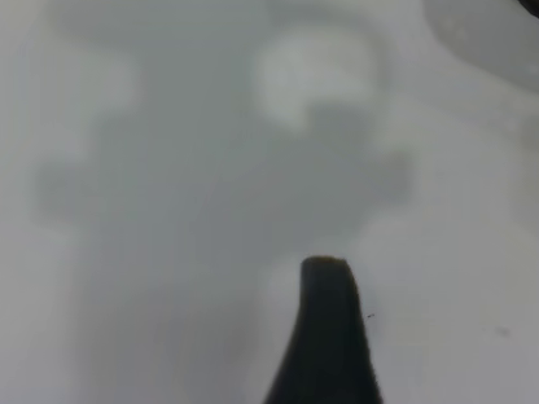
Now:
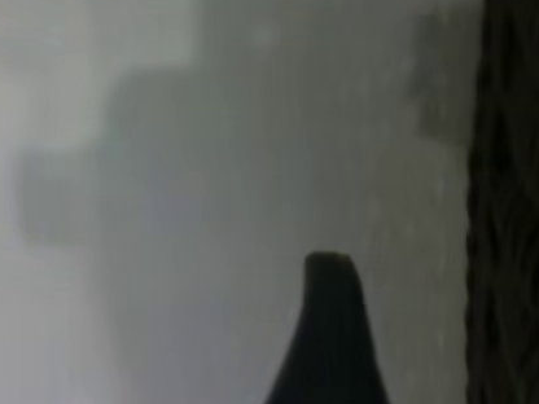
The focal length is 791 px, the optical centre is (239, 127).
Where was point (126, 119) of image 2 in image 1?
out of view
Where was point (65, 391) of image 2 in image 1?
out of view
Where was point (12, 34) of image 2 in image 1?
out of view
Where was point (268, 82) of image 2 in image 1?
out of view
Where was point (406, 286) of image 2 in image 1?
out of view
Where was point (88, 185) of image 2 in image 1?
out of view
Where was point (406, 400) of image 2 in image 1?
out of view
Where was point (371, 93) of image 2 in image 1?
out of view
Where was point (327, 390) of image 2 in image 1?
on the gripper
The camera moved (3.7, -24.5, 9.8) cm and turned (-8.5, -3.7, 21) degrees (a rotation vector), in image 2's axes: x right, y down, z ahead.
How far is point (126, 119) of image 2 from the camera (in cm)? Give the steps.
In image 1: out of view, so can't triangulate
Depth ≈ 19.3 cm
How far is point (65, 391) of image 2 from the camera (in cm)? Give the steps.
In image 1: out of view, so can't triangulate
Depth ≈ 20.8 cm
